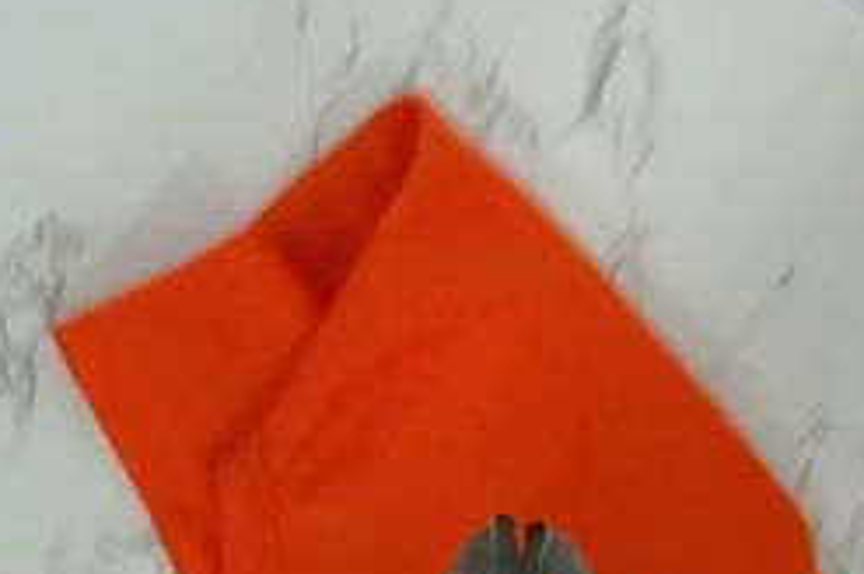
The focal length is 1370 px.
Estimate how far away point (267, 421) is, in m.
0.32
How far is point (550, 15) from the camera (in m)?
0.38
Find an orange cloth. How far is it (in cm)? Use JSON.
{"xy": [397, 365], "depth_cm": 33.6}
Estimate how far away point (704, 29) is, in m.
0.40
